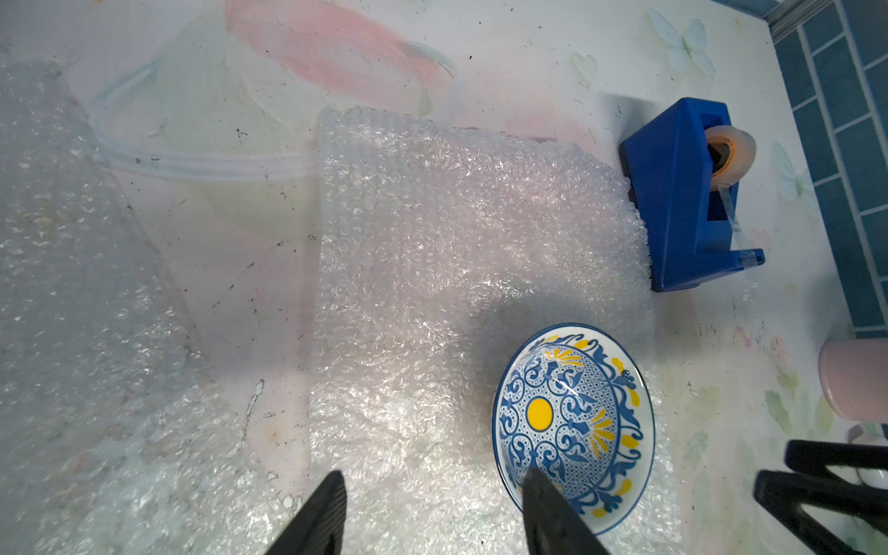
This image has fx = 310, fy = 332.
**If the image were cropped to keep only x < width / 2, would the blue tape dispenser be cut out?**
yes

**If an object sitting exactly at the photo's centre swapped places with the blue tape dispenser, which way would that object move, left or right?**
right

